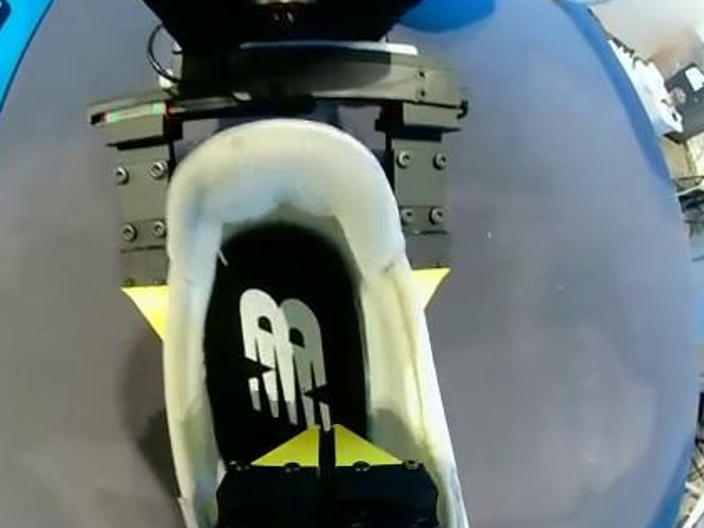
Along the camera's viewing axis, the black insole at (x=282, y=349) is 5 in out.
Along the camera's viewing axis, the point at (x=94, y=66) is 7 in out.
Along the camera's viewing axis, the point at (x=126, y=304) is 6 in out.
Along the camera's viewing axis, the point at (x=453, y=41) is 9 in out.
